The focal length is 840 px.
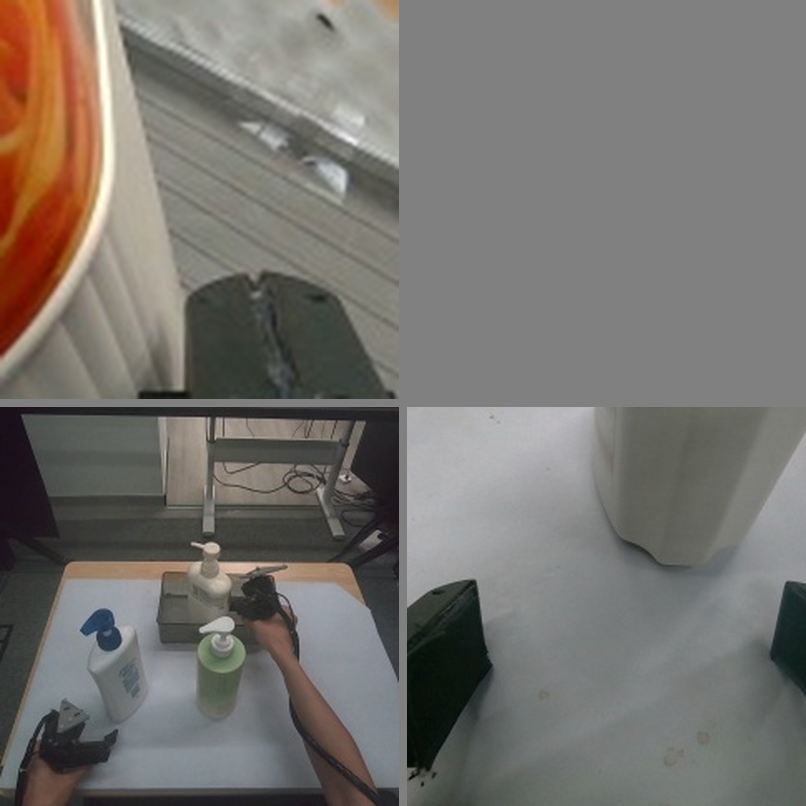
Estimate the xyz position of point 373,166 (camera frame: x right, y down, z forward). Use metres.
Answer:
(0.045, -0.008, 0.217)

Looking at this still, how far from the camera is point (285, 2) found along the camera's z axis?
0.207 m

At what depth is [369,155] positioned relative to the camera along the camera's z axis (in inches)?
8.62

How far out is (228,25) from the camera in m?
0.229

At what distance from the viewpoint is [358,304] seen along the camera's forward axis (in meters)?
0.193

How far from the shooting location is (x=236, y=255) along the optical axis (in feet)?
0.673

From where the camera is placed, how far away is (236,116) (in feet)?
0.763

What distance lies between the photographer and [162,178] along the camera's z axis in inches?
8.75

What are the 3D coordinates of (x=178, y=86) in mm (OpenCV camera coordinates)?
(-6, -32, 242)

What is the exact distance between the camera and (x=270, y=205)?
8.40 inches

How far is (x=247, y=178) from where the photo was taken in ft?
0.719

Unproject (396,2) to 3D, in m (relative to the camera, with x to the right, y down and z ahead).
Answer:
(0.041, -0.041, 0.182)
